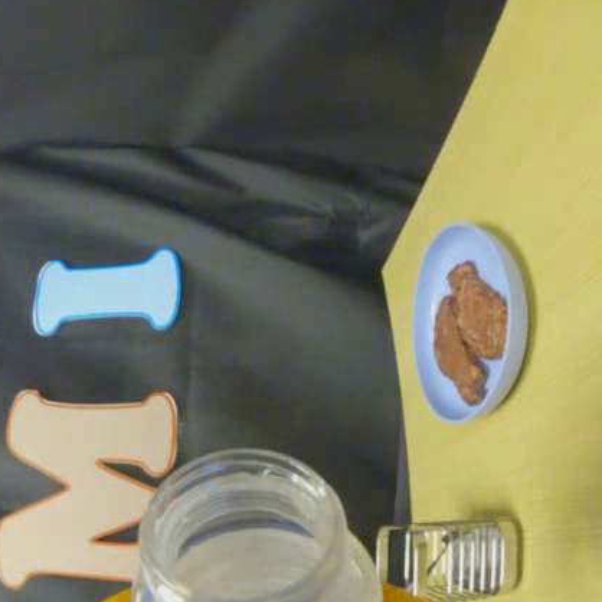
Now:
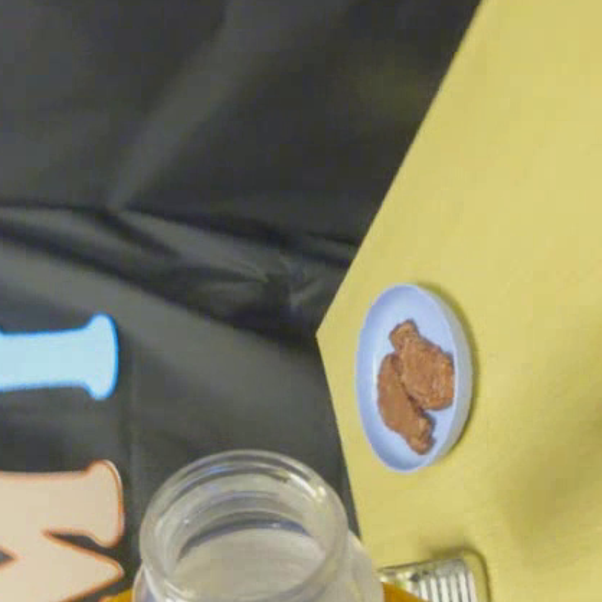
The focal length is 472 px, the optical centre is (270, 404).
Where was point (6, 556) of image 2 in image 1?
[60, 485]
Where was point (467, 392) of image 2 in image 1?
[520, 343]
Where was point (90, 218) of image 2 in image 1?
[155, 155]
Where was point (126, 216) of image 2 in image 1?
[191, 153]
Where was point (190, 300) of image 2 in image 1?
[257, 235]
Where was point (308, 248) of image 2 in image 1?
[378, 185]
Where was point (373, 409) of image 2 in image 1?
[429, 353]
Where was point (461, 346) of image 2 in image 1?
[517, 292]
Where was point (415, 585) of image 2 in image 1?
[445, 546]
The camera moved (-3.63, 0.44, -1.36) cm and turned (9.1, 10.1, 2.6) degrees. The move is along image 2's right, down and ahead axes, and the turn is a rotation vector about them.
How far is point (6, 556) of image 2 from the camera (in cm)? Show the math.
Match in image 1: (60, 485)
Lens distortion: too large to triangulate
Depth ≈ 56.4 cm
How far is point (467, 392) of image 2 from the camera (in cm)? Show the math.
Match in image 1: (520, 343)
Lens distortion: too large to triangulate
Depth ≈ 36.6 cm
